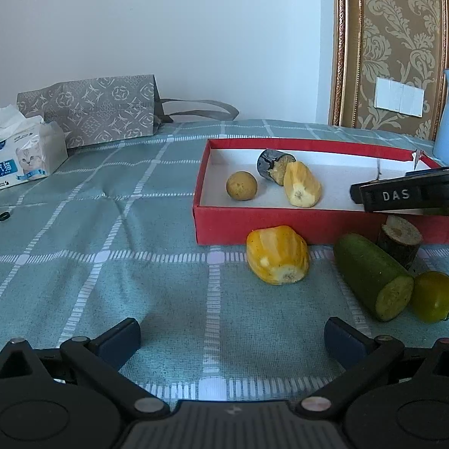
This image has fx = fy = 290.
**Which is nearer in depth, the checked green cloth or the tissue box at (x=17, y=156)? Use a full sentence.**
Of the checked green cloth and the tissue box at (x=17, y=156), the shallower in depth is the checked green cloth.

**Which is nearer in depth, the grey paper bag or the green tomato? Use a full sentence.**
Of the grey paper bag and the green tomato, the shallower in depth is the green tomato.

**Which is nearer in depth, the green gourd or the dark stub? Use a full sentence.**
Of the green gourd and the dark stub, the shallower in depth is the green gourd.

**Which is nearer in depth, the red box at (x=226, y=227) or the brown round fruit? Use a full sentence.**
Of the red box at (x=226, y=227) and the brown round fruit, the shallower in depth is the red box.

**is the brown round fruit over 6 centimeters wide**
No

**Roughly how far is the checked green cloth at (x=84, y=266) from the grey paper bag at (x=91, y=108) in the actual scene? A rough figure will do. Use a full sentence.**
A straight line from the checked green cloth to the grey paper bag would be 38 centimeters long.

